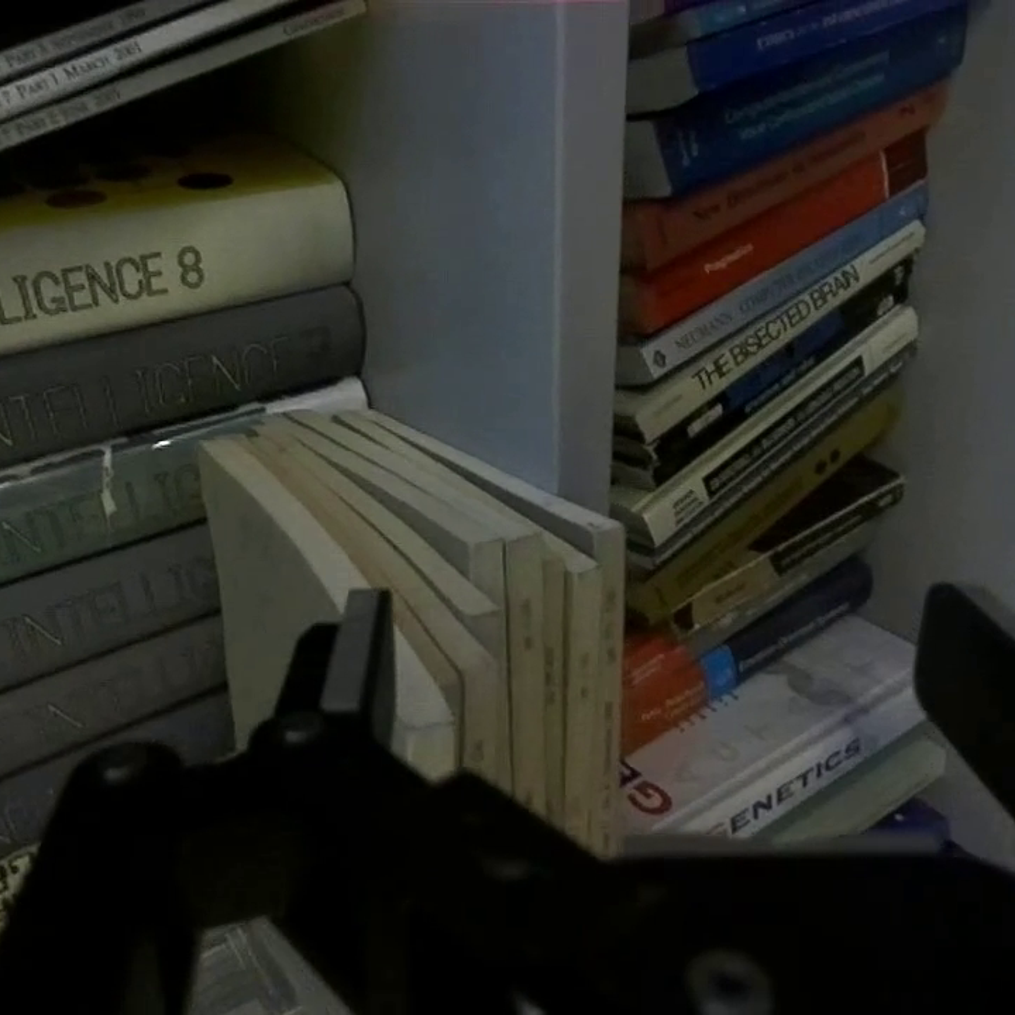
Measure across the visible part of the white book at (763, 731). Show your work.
Real span ≈ 8.1 cm
Opposite edges: (736, 688), (807, 798)
Apparent span = sqrt((807 - 736)^2 + (798 - 688)^2) = 131 px
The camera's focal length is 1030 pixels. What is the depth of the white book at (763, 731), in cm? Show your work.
Distance = focal length * real span / apparent span = 1030 * 8.1 / 131 = 63.7 cm
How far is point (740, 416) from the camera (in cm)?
58.5
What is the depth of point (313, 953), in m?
0.11
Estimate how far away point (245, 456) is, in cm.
33.0
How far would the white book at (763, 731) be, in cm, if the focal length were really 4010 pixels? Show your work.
Distance = focal length * real span / apparent span = 4010 * 8.1 / 131 = 247.9 cm
